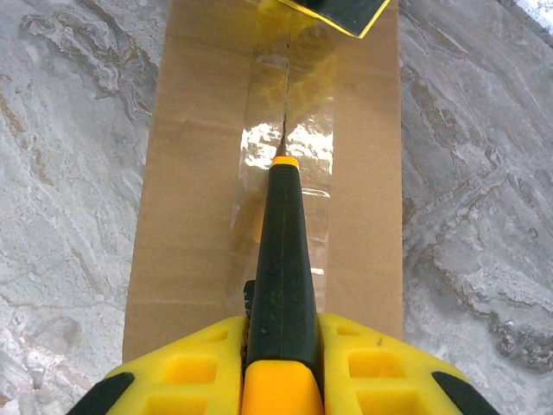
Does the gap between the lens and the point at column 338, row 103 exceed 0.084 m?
yes
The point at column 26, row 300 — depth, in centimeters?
27.3 cm
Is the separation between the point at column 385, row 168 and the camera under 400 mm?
yes
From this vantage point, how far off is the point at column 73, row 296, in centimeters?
28.1 cm
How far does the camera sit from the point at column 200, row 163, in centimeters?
16.6 cm
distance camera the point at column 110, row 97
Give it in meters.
0.317 m
